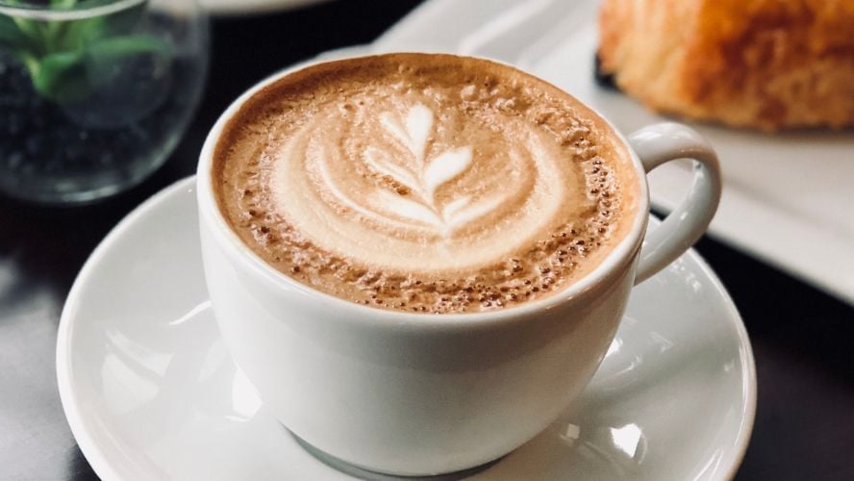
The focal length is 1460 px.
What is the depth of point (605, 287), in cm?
31.2
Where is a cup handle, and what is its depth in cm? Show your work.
Location: (695, 201)
Edge pixels: (667, 265), (682, 126)
Size in the image = √((682 - 667)² + (265 - 126)²) = 140 px
Real size ≈ 3.3 cm
Depth = focal length · real size / size in the image = 1460 · 3.3 / 140 = 34.4 cm
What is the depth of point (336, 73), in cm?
37.2
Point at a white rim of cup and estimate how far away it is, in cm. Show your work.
Location: (400, 316)
Edge pixels: (199, 205), (637, 265)
Size in the image = √((637 - 199)² + (265 - 205)²) = 442 px
Real size ≈ 9.3 cm
Depth = focal length · real size / size in the image = 1460 · 9.3 / 442 = 30.7 cm
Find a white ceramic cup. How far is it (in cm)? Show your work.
Location: (426, 354)
Edge pixels: (248, 373), (705, 228)
Size in the image = √((705 - 248)² + (373 - 228)²) = 479 px
Real size ≈ 10.3 cm
Depth = focal length · real size / size in the image = 1460 · 10.3 / 479 = 31.4 cm
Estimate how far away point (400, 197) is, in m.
0.338
